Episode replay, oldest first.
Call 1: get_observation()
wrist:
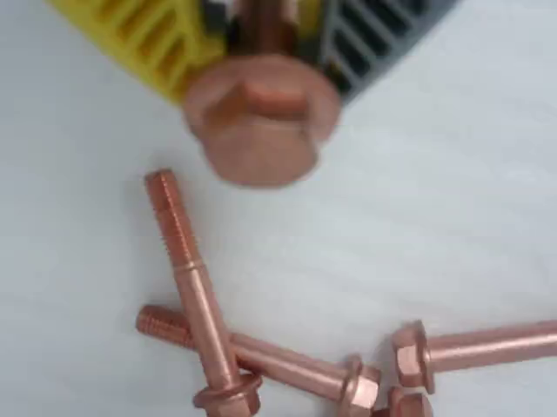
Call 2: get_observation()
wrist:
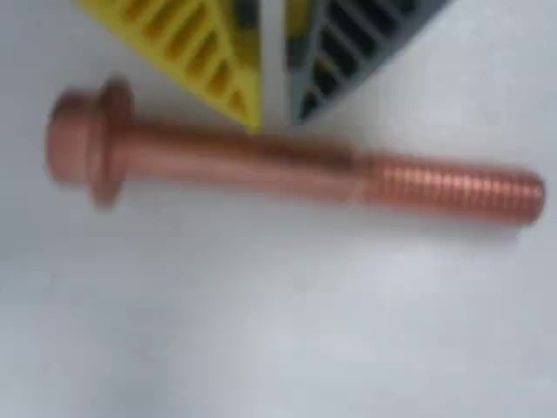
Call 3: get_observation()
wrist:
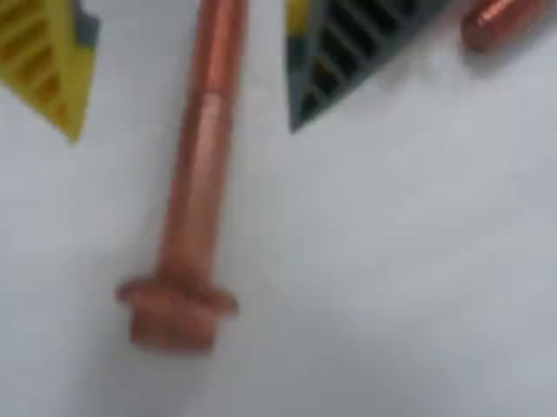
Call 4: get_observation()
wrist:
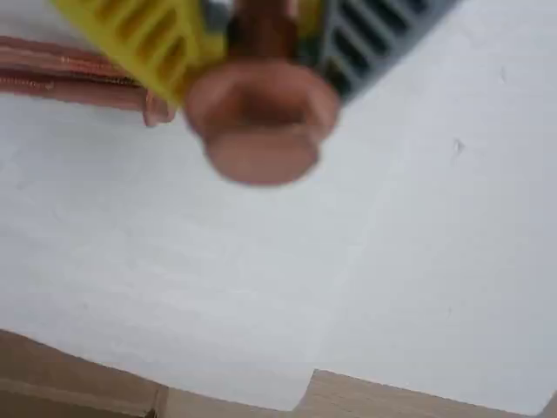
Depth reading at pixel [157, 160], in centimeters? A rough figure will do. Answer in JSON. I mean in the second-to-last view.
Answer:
{"answer_cm": 19}
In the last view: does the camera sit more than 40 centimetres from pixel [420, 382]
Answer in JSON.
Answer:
{"answer": false}
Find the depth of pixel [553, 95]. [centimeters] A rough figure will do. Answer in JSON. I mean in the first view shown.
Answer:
{"answer_cm": 17}
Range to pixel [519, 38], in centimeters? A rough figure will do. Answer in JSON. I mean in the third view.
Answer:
{"answer_cm": 16}
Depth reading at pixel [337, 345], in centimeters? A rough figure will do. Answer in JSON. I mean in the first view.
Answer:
{"answer_cm": 18}
